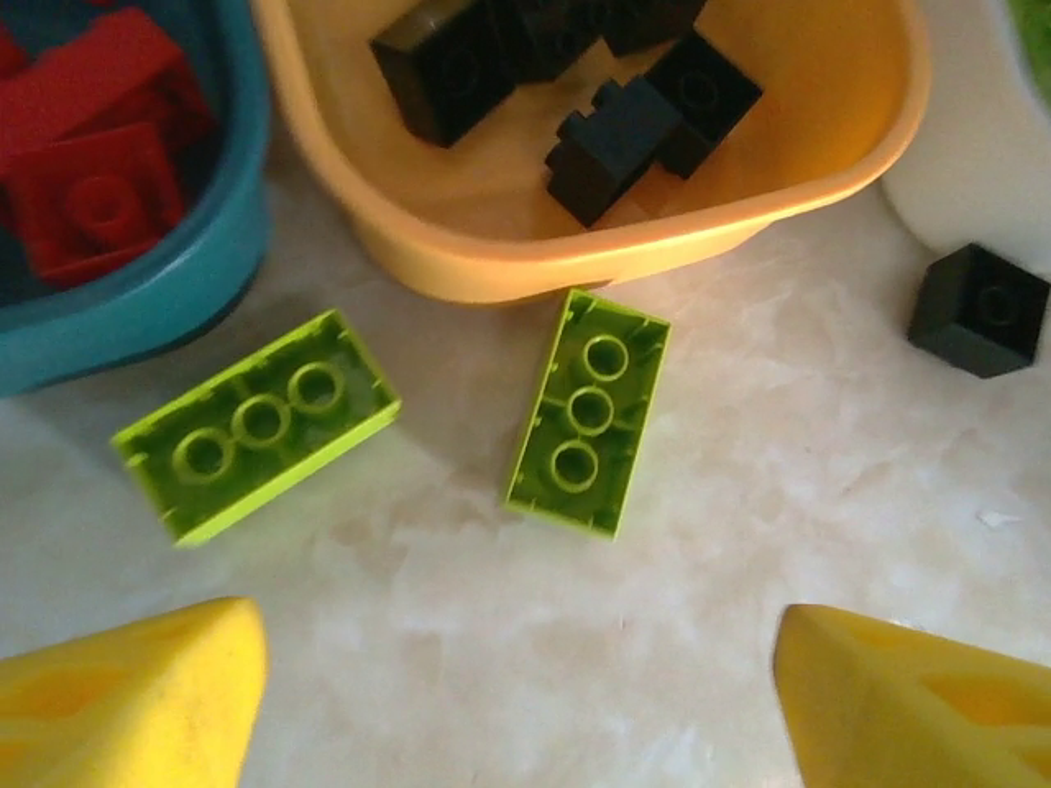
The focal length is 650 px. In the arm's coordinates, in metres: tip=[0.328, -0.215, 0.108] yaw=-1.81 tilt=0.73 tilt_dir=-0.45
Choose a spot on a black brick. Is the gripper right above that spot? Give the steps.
Black brick: at (981, 311)
Spot straight below the gripper: (455, 603)
Offset right in the image ≈ 0.160 m
Offset up in the image ≈ 0.090 m
Image right, in the arm's axes = (cos(yaw), sin(yaw)) = (cos(-1.81), sin(-1.81)) = (-0.237, -0.972)
Image up, in the arm's axes = (-sin(yaw), cos(yaw)) = (0.972, -0.237)
Move = offset right × image right + offset up × image up = 0.160 × (-0.237, -0.972) + 0.090 × (0.972, -0.237) = (0.050, -0.177) m
Target = tip + move = (0.328, -0.215) + (0.050, -0.177) = (0.378, -0.392) m
Length of the move = √(0.050² + (-0.177)²) = 0.184 m
Lined up (within 0.02 m)? 0.184 ≥ 0.02, so no
